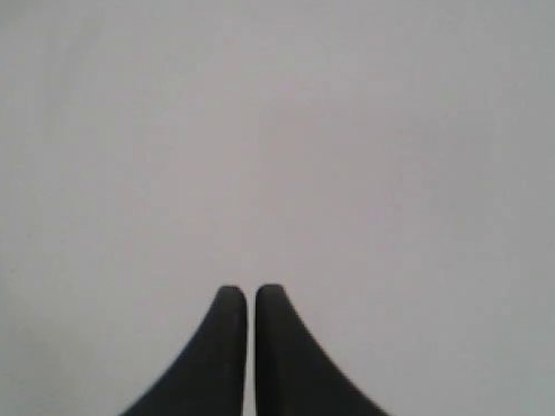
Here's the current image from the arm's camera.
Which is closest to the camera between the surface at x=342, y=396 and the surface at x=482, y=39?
That would be the surface at x=342, y=396.

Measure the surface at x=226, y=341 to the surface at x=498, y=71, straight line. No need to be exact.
~35 cm

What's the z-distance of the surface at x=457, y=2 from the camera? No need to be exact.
It's about 38 cm away.

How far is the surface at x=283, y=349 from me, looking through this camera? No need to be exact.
Close to 9 cm.

